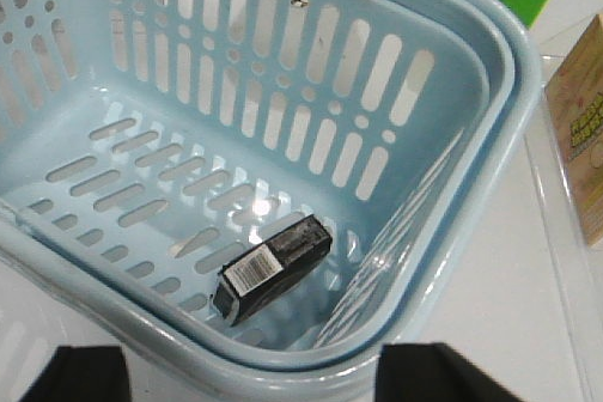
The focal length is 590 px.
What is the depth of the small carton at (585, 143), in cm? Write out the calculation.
Actual size ≈ 15.8 cm
Edges: (585, 30), (585, 238)
Size in pixels = 238 − 30 = 208 px
Depth = focal length × actual size / size in pixels = 590 × 15.8 / 208 = 44.8 cm
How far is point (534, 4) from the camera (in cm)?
44.5
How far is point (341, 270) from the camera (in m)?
0.406
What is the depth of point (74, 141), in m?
0.444
